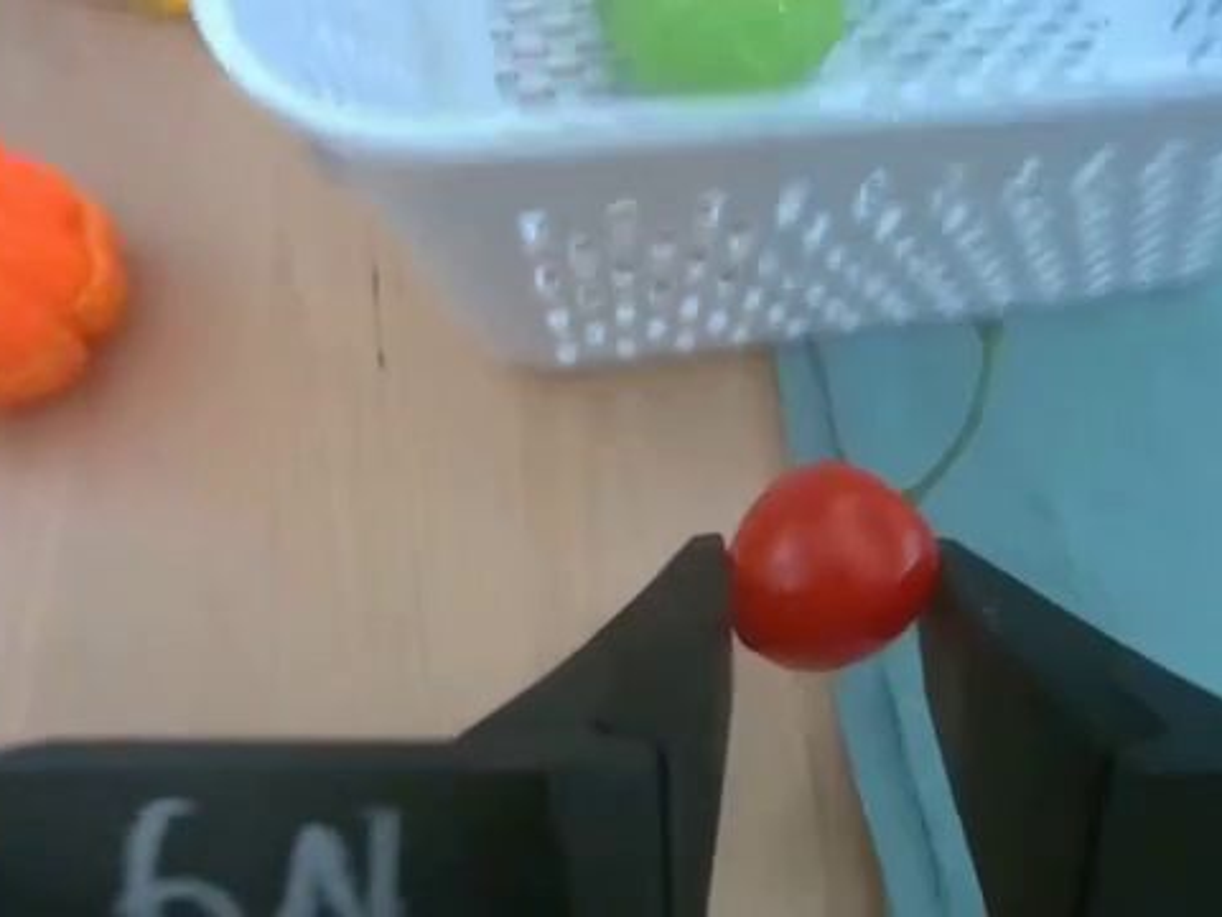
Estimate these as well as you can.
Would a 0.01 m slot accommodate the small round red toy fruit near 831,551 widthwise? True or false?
false
